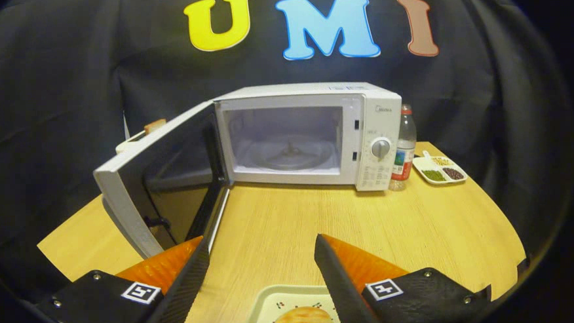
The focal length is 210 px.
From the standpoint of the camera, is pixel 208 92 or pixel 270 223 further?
pixel 208 92

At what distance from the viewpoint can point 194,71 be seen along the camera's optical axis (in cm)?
75.6

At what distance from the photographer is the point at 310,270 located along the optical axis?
0.921 feet

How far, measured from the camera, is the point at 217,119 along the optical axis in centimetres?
42.7

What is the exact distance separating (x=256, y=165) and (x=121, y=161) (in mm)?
381

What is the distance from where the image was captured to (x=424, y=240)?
0.301 meters

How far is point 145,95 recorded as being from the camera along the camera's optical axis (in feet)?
2.642

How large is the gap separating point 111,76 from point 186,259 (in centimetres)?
112.8

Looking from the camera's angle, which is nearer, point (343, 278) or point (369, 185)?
point (343, 278)

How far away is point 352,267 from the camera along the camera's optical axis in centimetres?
10.0

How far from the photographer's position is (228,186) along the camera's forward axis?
49.9 centimetres

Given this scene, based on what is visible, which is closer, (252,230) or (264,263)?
(264,263)

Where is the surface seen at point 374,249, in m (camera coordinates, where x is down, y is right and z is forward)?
(0.164, 0.148, 0.306)

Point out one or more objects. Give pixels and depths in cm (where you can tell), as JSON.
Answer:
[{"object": "microwave door", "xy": [152, 180], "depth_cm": 18.1}, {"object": "white microwave", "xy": [308, 133]}, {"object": "clear plastic bottle", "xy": [403, 151]}, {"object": "desk", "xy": [295, 226], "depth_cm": 37.4}, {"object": "glass turntable", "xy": [289, 156]}, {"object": "pale square plate", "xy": [262, 311], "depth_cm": 21.1}]

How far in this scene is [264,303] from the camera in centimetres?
22.4

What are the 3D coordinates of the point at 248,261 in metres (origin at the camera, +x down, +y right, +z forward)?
(0.182, -0.057, 0.302)

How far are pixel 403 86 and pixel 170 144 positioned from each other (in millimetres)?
759

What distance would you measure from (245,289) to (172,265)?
0.689 ft
